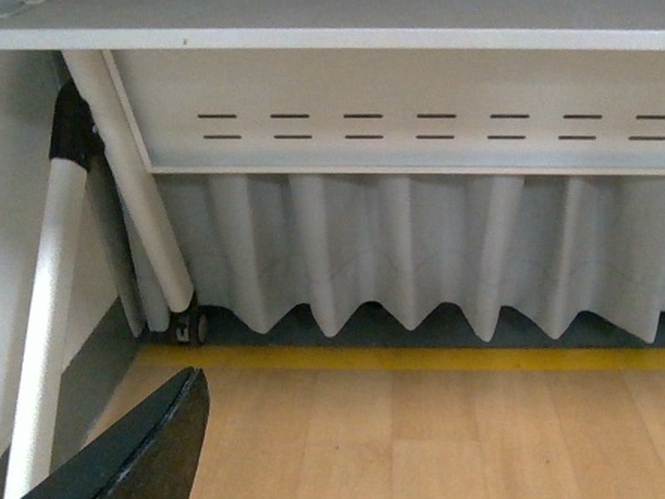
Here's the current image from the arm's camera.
Q1. Could you work out the distance between the spot at 305,387 and the spot at 63,293?
[1] 18.5 cm [2] 36.8 cm
A1. 2

Q2. Measure the straight-line distance from the spot at 517,348 to the spot at 232,141.
[1] 7.2 cm [2] 52.5 cm [3] 27.1 cm [4] 14.0 cm
A2. 2

Q3. The spot at 232,141 is less than 50 cm from camera, true?
[1] Yes [2] No
A3. 2

Q4. How far does the spot at 305,387 lie from the point of view of this shot?
[1] 86.2 cm [2] 275.0 cm [3] 154.0 cm [4] 491.1 cm
A4. 1

Q5. What distance separates the spot at 517,348 from the camera?
[1] 322.7 cm [2] 48.0 cm [3] 171.0 cm [4] 90.6 cm
A5. 4

Q6. Give me the range from the camera to the spot at 63,293.
[1] 62.1 cm [2] 132.1 cm
A6. 1

Q7. which one closer to camera, the spot at 502,472 or the spot at 316,232?
[1] the spot at 502,472 [2] the spot at 316,232
A7. 1

